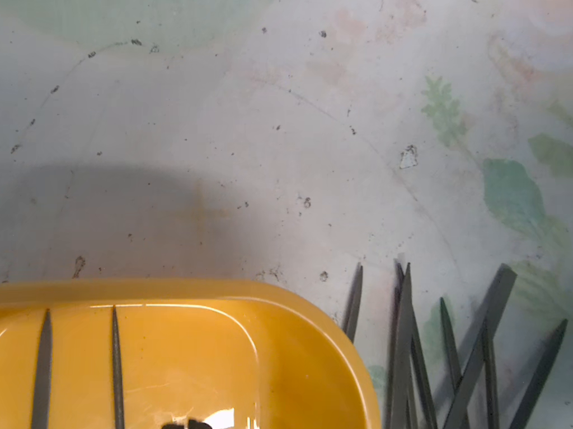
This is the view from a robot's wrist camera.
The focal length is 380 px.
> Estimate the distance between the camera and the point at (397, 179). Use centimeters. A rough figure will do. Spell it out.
Twenty-two centimetres
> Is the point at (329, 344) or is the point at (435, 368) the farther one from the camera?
The point at (435, 368)
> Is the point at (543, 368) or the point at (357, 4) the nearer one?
The point at (357, 4)
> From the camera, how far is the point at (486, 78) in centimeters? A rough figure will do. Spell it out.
Twenty-four centimetres
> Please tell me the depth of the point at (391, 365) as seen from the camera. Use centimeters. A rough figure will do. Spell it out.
Twenty-two centimetres
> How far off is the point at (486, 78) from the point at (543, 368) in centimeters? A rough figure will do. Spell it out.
Fifteen centimetres
